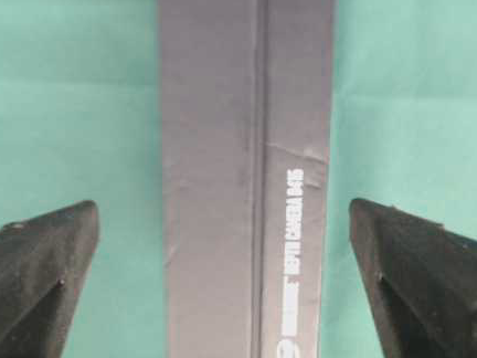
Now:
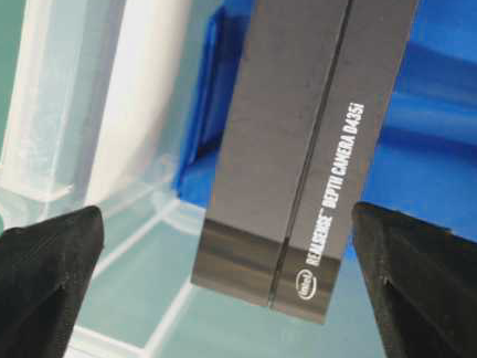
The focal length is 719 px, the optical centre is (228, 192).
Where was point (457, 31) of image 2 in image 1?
out of view
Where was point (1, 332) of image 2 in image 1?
on the gripper
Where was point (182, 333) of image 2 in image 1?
out of view
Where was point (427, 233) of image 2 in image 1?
on the gripper
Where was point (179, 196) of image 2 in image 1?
out of view
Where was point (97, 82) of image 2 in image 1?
out of view
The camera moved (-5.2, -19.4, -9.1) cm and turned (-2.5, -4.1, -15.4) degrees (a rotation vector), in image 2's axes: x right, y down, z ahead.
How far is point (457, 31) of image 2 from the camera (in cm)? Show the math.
Match in image 1: out of view, so can't triangulate
Estimated depth ≈ 30.7 cm
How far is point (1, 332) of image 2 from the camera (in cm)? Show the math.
Match in image 1: it moves with the camera, so can't triangulate
Estimated depth ≈ 11.5 cm
